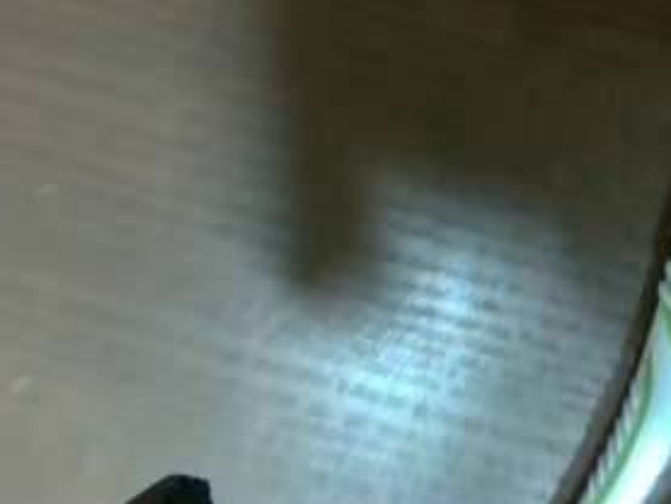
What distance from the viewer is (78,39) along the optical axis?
12.1 cm

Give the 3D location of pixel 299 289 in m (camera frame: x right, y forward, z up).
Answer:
(-0.005, 0.128, -0.006)

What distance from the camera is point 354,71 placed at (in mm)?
113

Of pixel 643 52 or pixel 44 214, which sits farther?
pixel 44 214

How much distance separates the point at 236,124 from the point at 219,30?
14 millimetres

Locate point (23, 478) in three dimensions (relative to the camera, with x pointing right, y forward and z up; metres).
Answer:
(-0.056, 0.155, -0.041)

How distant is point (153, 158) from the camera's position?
0.411 ft

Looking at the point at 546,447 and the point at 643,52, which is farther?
the point at 546,447

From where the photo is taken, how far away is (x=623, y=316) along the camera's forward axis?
0.382 ft

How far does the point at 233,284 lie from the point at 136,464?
0.04 m

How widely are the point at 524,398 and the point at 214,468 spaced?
5.7 cm

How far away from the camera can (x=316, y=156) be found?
119 millimetres

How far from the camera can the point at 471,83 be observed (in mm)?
109

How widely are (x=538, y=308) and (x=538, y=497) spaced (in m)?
0.04

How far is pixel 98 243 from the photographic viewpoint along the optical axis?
133mm

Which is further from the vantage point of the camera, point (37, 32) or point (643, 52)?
point (37, 32)

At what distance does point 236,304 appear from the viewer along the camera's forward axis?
0.431ft

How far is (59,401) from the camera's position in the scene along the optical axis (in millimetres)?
147

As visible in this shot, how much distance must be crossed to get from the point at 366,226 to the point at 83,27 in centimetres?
5.0

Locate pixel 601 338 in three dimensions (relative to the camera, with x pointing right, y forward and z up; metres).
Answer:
(0.042, 0.119, -0.014)

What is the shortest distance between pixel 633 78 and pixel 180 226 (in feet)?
0.24
